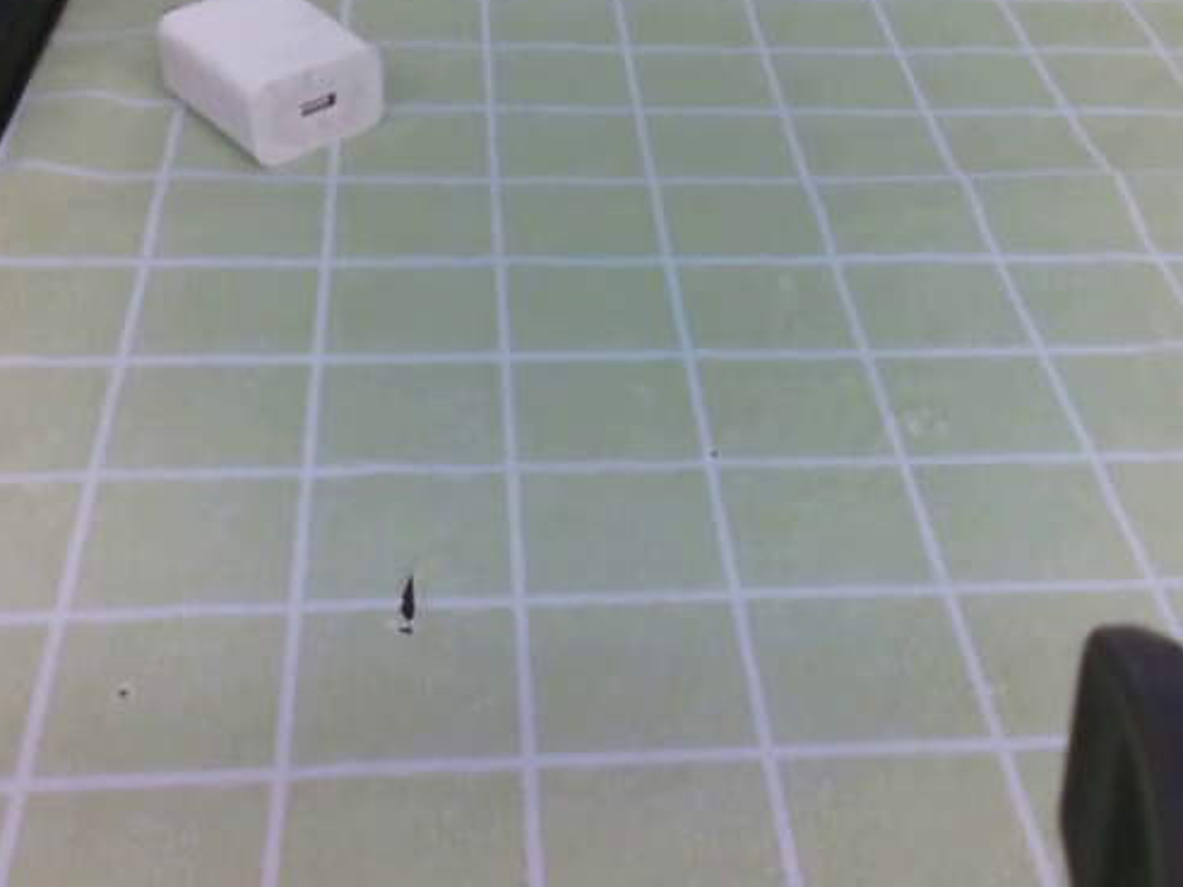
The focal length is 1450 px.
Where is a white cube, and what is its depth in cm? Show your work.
Pixel: (260, 63)
Opposite edges: (192, 5), (351, 133)
Size in the image = √((351 - 192)² + (133 - 5)²) = 204 px
Physical size ≈ 6.1 cm
Distance from the camera = focal length × physical size / size in the image = 1450 × 6.1 / 204 = 43.4 cm
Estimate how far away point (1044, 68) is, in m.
0.52
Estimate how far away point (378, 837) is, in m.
0.28
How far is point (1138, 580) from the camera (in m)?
0.34
